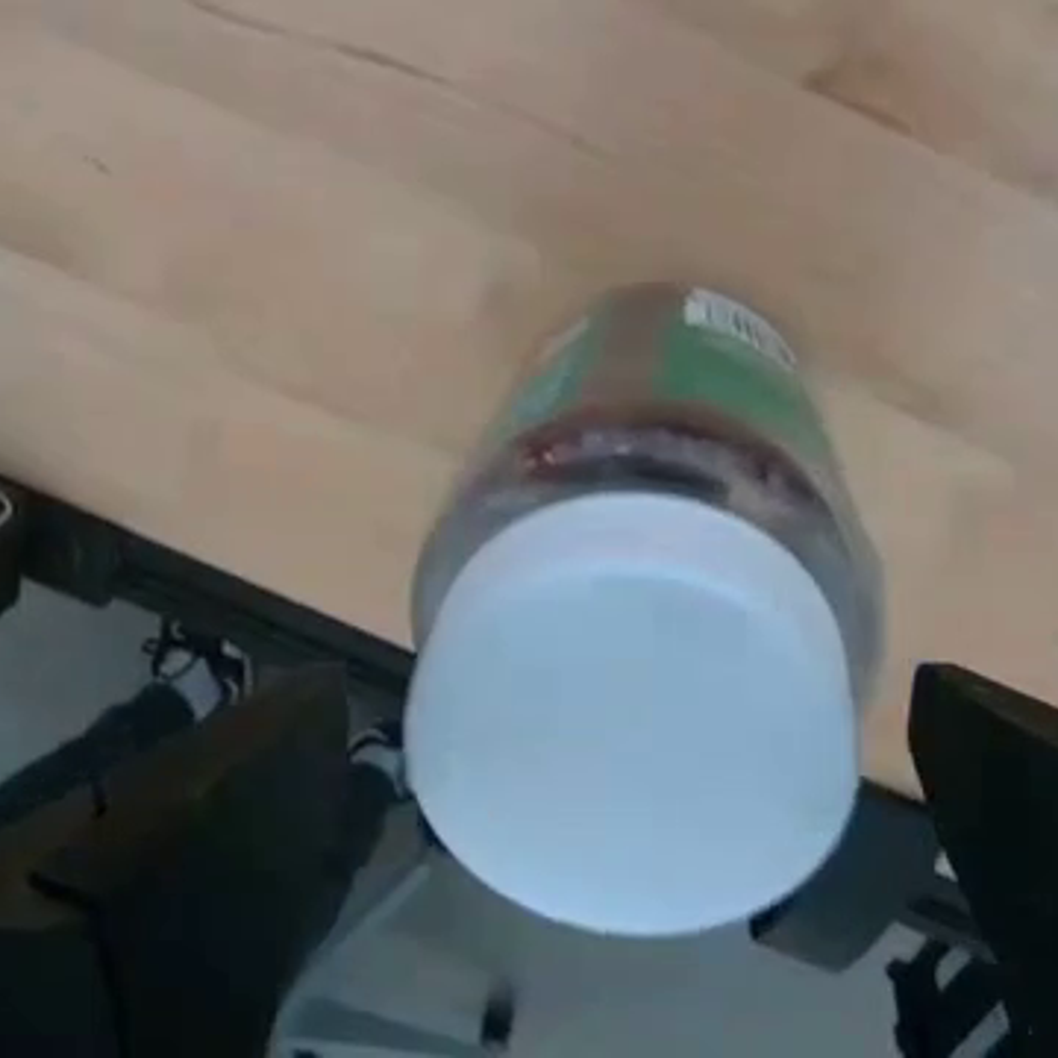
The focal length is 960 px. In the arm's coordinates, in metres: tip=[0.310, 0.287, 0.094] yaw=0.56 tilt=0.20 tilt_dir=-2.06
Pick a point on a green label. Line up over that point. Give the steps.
Green label: pixel (739, 377)
Where the gripper would land: (641, 697)
Error right in the image ≈ 0.008 m
Error up in the image ≈ 0.027 m
Image right, in the arm's axes = (cos(yaw), sin(yaw)) = (cos(0.56), sin(0.56)) = (0.847, 0.531)
Image up, in the arm's axes = (-sin(yaw), cos(yaw)) = (-0.531, 0.847)
Move = error right × image right + error up × image up = 0.008 × (0.847, 0.531) + 0.027 × (-0.531, 0.847) = (-0.008, 0.027) m
Goal = tip + move = (0.310, 0.287) + (-0.008, 0.027) = (0.302, 0.314) m
Distance to move = √((-0.008)² + 0.027²) = 0.028 m
Lined up already (within 0.02 m)? 0.028 ≥ 0.02, so no
